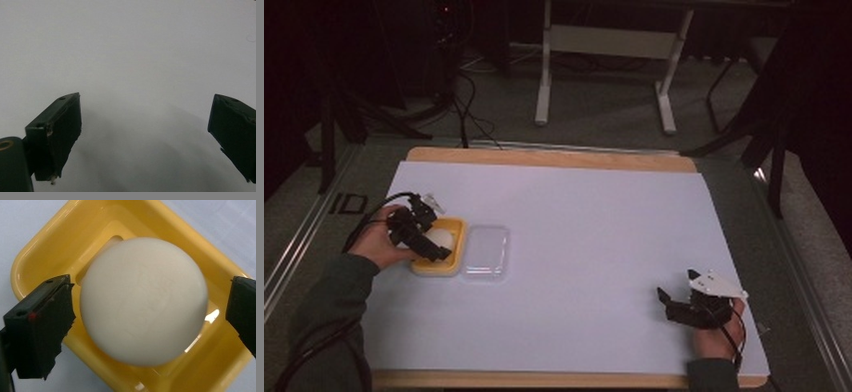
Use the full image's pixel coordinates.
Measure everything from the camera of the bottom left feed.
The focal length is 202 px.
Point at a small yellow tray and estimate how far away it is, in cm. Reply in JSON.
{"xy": [56, 248], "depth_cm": 11.8}
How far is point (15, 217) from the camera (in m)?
0.150
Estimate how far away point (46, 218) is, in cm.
14.9
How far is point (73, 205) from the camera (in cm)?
10.9
